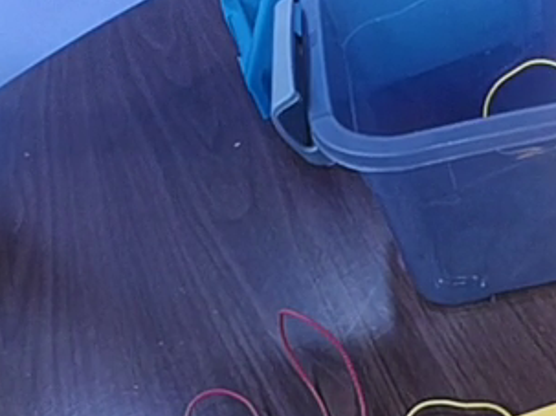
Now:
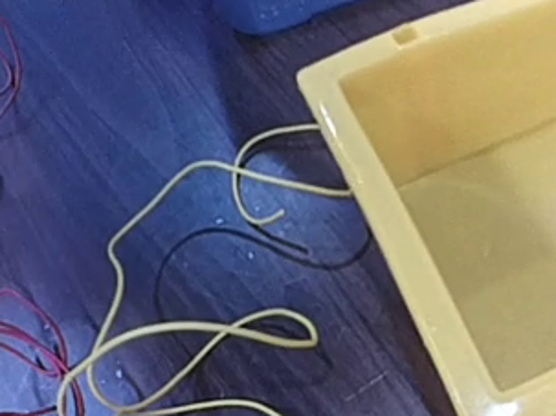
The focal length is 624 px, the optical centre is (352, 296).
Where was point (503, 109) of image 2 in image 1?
out of view
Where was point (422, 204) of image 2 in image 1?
out of view
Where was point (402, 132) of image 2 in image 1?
out of view
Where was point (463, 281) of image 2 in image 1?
out of view
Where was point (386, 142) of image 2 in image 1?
out of view
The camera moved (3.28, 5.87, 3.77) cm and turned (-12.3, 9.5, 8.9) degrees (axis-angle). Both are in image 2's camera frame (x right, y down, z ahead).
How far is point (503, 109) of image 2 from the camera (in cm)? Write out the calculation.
In image 1: out of view, so can't triangulate
Estimated depth ~ 21.9 cm
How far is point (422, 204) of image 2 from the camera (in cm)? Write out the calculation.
In image 1: out of view, so can't triangulate
Estimated depth ~ 23.8 cm
